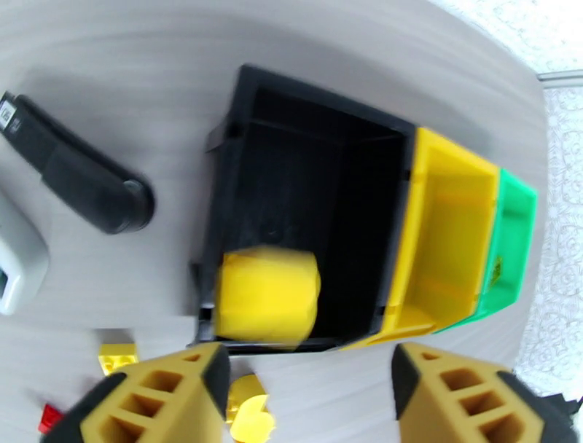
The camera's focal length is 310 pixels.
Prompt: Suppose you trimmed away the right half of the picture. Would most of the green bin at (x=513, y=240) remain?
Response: no

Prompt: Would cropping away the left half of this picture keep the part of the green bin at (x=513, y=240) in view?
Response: yes

